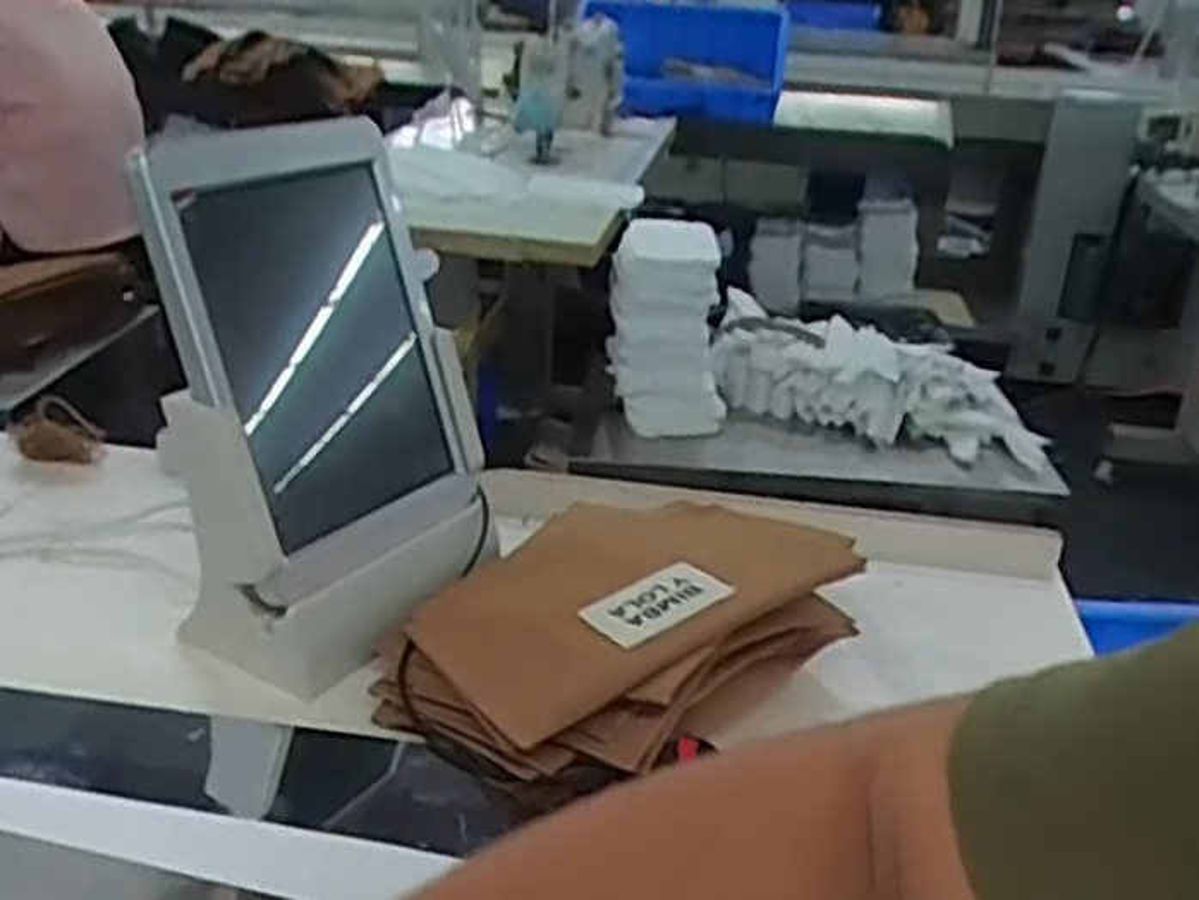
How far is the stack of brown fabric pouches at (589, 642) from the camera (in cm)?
54.7
